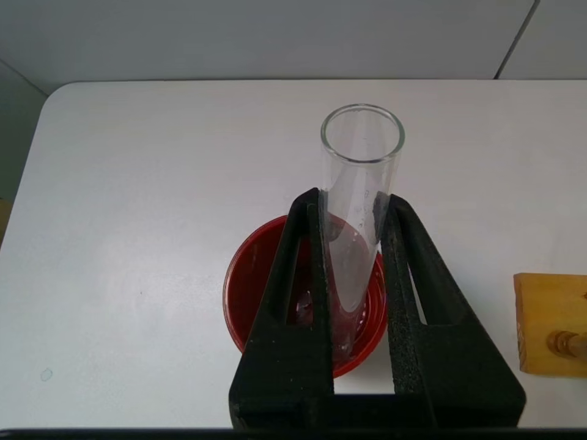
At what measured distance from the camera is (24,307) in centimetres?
31.6

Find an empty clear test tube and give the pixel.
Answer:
(362, 159)

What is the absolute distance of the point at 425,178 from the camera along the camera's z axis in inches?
11.63

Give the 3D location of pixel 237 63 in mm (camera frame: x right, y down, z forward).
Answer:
(-46, -129, 327)

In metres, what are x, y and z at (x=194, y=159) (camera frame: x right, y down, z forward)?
(-0.081, -0.050, 0.332)

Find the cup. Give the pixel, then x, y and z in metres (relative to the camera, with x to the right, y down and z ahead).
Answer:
[247, 294], at (-0.025, 0.040, 0.217)

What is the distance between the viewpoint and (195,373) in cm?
28.0

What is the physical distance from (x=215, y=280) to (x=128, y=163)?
0.431 ft

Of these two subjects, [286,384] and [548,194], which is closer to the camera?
[286,384]

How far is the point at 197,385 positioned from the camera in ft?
0.910

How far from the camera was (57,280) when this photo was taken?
0.318 meters

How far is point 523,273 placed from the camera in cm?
25.6

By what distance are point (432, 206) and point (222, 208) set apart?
0.528 ft

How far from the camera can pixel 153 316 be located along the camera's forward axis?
0.975 ft

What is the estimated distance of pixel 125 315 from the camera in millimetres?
301

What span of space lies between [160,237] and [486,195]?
0.251 metres

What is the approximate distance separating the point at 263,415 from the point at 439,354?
34mm

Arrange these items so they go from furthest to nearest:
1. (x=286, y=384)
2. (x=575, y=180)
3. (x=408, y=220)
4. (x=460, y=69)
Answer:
(x=460, y=69)
(x=575, y=180)
(x=408, y=220)
(x=286, y=384)

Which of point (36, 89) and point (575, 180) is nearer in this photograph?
point (575, 180)
